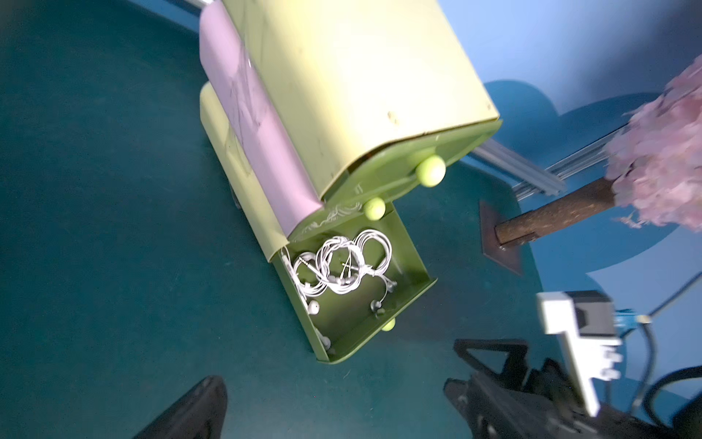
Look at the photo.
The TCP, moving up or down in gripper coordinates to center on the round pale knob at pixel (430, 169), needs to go 4.1 centimeters up.
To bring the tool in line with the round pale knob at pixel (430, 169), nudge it right.
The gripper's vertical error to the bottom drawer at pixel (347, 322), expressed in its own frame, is 15.9 centimeters down.
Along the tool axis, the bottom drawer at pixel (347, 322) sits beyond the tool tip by 17.6 centimeters.
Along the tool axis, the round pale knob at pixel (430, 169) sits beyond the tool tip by 13.2 centimeters.
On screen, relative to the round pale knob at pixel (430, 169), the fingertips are lower.
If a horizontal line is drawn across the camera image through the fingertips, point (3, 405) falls below it.
